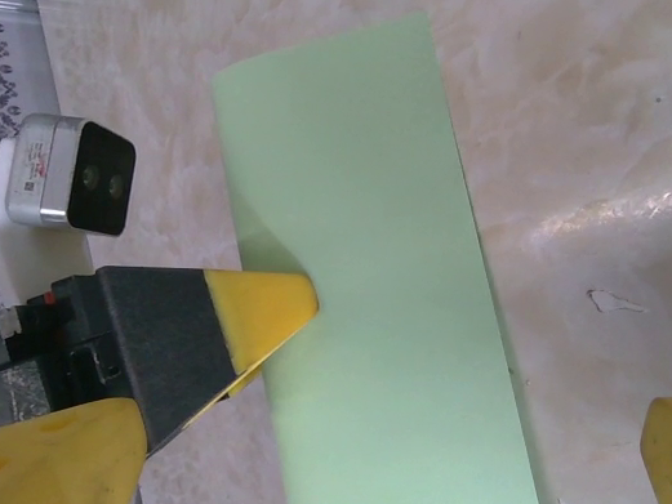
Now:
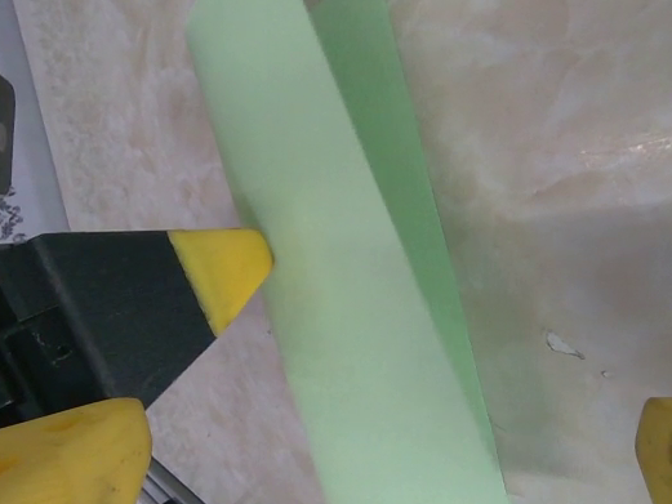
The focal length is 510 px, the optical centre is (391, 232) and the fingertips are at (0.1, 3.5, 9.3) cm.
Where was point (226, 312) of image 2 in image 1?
[250, 352]
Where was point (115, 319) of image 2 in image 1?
[151, 347]
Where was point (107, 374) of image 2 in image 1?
[139, 398]
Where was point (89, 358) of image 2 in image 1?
[129, 380]
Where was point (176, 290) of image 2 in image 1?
[205, 326]
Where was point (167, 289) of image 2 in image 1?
[197, 324]
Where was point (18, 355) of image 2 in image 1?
[76, 371]
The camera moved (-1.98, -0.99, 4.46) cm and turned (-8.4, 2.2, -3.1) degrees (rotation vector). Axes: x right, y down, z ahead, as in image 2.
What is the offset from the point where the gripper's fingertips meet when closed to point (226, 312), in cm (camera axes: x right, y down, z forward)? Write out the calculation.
Same point in image 1: (250, 352)
Lens distortion: small
Corrected for the turn = (250, 352) rotated by (8.4, -2.2, 3.1) degrees = (228, 268)
Parallax in y = 268 - 312 = -44 px
Pixels from centre = 268 - 232 = 36 px
Depth = (focal length * move down - pixels from centre * move ahead) / parallax = (510 * (-0.99) - 36 * 4.46) / (-44) = (-504.9 - 160.56) / (-44) = -665.46 / (-44) = 15.1 cm
Right of the camera = (x - centre x) * depth / focal length = (226 - 391) * 15.1 / 510 = -4.9 cm
Down from the camera = (y - centre y) * depth / focal length = (312 - 232) * 15.1 / 510 = 2.4 cm
From the fingertips = (right, down, depth) - fingertips = (-4.9, 2.4, 15.1) - (0.1, 3.5, 9.3) = (-5.0, -1.1, 5.8) cm
Between the fingers? no
